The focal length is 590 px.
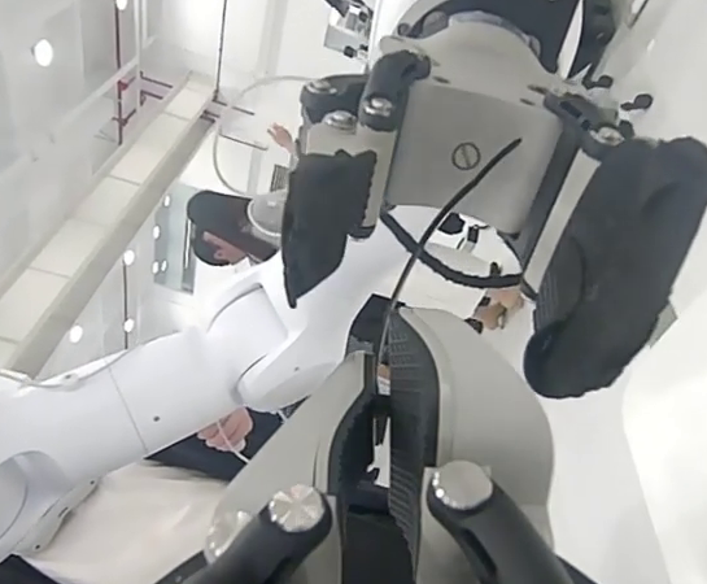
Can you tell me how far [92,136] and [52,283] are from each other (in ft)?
5.684

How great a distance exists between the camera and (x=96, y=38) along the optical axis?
20.513 ft

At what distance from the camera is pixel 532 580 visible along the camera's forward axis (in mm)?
70

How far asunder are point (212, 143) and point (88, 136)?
1.251 m

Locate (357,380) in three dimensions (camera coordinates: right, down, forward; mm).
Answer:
(1, 18, 114)

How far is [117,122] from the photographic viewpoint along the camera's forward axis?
6771 millimetres

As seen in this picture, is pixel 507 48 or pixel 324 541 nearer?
pixel 324 541

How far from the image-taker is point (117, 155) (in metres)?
6.603

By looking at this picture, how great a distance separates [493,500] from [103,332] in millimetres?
6658

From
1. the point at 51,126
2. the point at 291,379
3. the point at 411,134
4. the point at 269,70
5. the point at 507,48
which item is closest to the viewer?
the point at 411,134

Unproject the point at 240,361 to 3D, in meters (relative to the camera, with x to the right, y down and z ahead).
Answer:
(-0.093, 0.061, 0.484)

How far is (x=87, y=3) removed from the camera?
602.1cm

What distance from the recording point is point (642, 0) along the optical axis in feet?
7.851

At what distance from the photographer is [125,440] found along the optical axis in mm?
470

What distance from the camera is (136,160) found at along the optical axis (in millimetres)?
6536

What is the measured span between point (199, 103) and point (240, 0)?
115.6 centimetres

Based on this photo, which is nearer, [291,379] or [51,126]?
[291,379]

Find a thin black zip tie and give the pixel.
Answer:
(423, 236)
